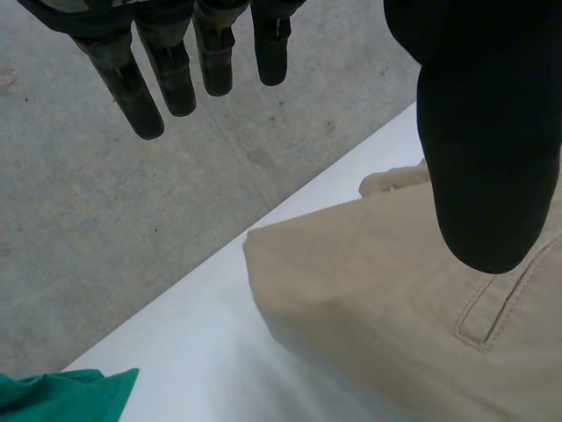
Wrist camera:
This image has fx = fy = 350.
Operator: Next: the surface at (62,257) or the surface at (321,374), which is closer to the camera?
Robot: the surface at (321,374)
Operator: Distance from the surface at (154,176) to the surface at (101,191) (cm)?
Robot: 8.9 cm
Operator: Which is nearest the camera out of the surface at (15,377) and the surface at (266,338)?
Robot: the surface at (266,338)
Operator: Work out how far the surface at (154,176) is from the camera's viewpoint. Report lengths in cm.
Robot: 60.5 cm
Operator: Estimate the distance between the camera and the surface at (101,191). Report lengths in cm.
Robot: 57.0 cm
